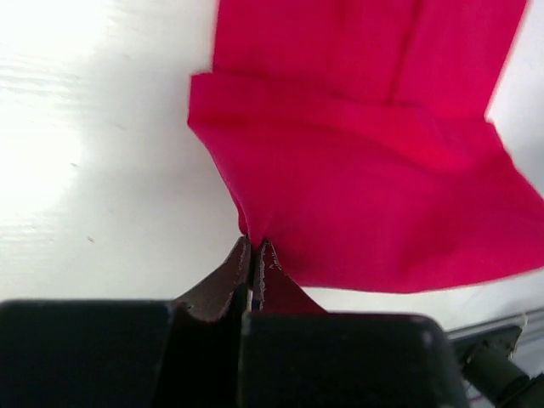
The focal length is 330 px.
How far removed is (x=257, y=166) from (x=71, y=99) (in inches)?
4.25

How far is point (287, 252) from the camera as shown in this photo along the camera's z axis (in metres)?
0.179

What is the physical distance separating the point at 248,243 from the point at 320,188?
9.2 centimetres

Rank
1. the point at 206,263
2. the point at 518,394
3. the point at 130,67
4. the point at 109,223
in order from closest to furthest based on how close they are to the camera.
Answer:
the point at 130,67 < the point at 109,223 < the point at 206,263 < the point at 518,394

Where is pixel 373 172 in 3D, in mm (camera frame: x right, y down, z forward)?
(73, -24, 235)

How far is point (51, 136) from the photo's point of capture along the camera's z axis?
183mm

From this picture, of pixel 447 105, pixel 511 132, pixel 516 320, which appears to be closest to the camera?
pixel 447 105

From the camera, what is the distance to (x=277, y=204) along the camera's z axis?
19.7cm

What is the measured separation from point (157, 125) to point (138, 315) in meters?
0.188

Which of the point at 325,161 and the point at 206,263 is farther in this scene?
the point at 206,263

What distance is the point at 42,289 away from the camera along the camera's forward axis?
215mm

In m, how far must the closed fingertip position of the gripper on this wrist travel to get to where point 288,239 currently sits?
0.038

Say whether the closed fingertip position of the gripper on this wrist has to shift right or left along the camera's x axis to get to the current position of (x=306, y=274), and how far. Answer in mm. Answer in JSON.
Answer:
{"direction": "right", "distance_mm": 25}

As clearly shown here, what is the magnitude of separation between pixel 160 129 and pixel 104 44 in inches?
2.08

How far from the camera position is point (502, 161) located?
0.295 meters

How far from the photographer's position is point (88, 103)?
0.604ft

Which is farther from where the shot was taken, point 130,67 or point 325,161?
point 325,161

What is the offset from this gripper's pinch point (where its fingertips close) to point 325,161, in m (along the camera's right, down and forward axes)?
(0.042, -0.047, 0.068)

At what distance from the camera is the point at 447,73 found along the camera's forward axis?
26.3 centimetres

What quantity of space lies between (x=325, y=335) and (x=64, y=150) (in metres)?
0.204

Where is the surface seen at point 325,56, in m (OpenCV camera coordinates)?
(0.036, -0.100, 0.222)

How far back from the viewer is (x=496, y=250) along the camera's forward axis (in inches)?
9.15

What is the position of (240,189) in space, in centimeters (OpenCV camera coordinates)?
(-1.7, -1.0, 19.2)

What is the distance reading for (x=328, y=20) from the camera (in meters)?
0.213

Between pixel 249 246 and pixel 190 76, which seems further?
pixel 190 76

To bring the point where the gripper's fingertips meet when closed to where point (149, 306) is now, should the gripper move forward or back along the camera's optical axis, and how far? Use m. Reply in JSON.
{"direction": "back", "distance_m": 0.115}

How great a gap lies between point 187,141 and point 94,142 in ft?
0.176
